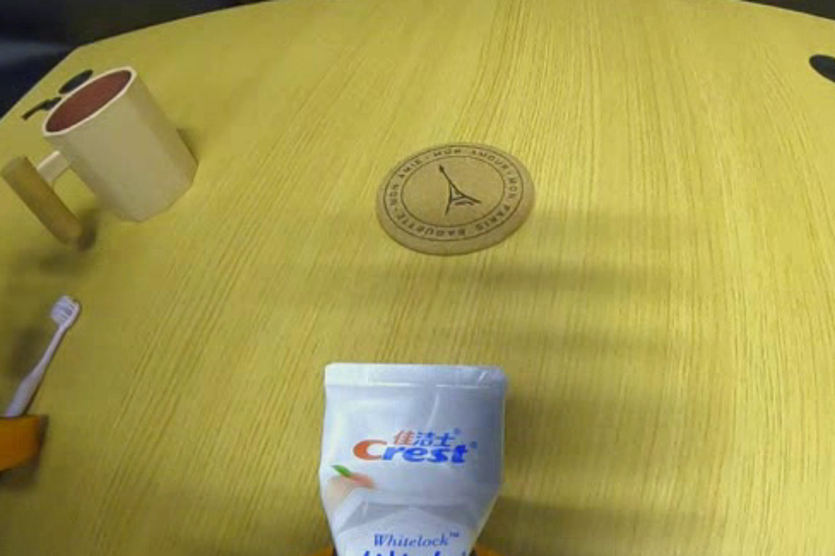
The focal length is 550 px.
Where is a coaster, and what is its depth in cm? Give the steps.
Location: (459, 187)
Opposite edges: (379, 199), (532, 199)
Size in the image = 532 − 379 = 153 px
True size ≈ 9.3 cm
Depth = focal length × true size ÷ size in the image = 550 × 9.3 ÷ 153 = 33.4 cm
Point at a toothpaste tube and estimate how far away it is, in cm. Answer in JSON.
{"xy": [406, 541], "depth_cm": 12.5}
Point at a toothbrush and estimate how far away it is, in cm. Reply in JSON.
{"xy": [64, 307], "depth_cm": 32.2}
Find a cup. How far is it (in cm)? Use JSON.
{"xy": [110, 130], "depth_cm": 29.4}
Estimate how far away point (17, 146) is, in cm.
52.9
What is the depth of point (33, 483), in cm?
26.8
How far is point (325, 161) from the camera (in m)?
0.363
